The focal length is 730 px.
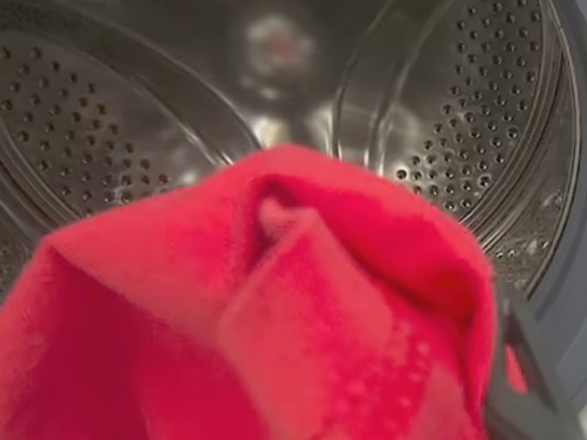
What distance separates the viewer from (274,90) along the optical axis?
60.8 cm

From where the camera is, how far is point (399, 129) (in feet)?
2.082

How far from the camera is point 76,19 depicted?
23.51 inches

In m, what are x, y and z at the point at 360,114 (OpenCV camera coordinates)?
(0.056, -0.089, 0.617)

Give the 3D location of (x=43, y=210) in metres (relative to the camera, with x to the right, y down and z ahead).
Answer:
(-0.204, -0.008, 0.667)

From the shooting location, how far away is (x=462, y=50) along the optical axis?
0.612m

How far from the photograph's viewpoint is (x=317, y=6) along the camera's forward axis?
1.894ft

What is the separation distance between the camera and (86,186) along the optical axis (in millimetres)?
665

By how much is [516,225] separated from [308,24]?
247mm

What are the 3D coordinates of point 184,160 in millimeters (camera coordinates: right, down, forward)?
(-89, -50, 647)

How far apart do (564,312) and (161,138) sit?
420mm

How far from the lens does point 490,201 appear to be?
0.667 m

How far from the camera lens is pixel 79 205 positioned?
65.3cm

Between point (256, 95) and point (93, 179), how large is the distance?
0.159 m

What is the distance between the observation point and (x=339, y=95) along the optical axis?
23.96 inches
